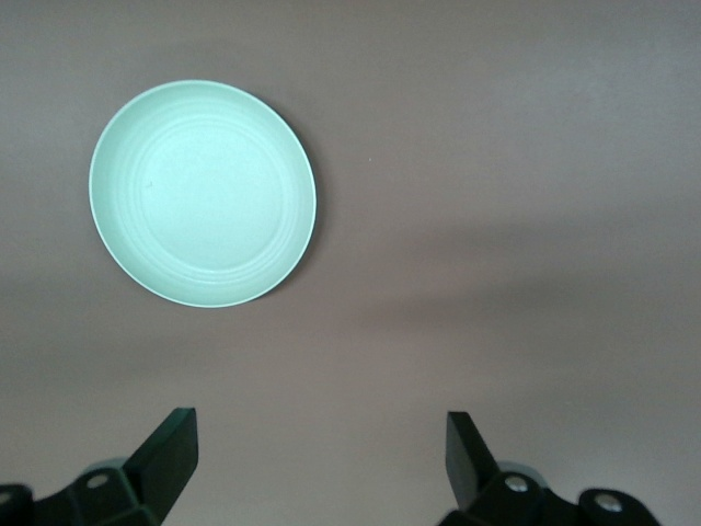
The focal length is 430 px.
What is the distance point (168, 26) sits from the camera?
415mm

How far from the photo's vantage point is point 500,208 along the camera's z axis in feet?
1.517

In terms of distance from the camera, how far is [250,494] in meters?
0.530

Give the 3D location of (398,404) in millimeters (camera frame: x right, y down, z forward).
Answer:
(54, 168, 509)

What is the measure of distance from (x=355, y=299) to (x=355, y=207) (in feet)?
0.339

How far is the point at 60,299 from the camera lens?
46.9cm

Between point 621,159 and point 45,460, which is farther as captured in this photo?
point 45,460

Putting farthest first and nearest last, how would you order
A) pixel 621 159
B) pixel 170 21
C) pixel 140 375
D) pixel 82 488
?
pixel 140 375, pixel 621 159, pixel 170 21, pixel 82 488

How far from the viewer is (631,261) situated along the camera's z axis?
0.480 meters

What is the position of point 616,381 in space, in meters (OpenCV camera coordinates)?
(0.320, 0.142, 0.511)

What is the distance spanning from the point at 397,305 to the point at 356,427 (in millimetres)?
162

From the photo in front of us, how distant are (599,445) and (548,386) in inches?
4.39

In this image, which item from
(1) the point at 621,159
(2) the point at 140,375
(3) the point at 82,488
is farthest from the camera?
(2) the point at 140,375

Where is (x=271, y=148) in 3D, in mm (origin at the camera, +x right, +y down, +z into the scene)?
(-85, -120, 436)

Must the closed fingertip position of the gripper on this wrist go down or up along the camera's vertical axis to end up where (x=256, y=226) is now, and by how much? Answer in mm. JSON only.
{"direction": "up", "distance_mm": 101}

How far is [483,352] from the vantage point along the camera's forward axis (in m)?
0.497

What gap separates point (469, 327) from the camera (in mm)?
491

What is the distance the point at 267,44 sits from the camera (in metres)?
0.421

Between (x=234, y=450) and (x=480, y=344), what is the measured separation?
0.323 meters

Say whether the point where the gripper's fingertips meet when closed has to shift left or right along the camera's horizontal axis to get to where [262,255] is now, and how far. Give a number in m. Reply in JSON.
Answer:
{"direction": "left", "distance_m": 0.087}

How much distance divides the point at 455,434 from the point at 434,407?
15.84 inches

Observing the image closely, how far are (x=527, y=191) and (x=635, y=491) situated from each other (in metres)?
0.421

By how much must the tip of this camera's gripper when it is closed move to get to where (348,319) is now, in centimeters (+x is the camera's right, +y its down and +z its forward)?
(0.6, 0.3, 32.0)

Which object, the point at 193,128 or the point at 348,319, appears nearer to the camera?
the point at 193,128

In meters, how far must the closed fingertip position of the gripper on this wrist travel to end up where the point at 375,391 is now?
0.354

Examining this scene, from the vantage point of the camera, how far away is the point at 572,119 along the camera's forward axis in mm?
445

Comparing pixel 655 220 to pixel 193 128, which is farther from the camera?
pixel 655 220
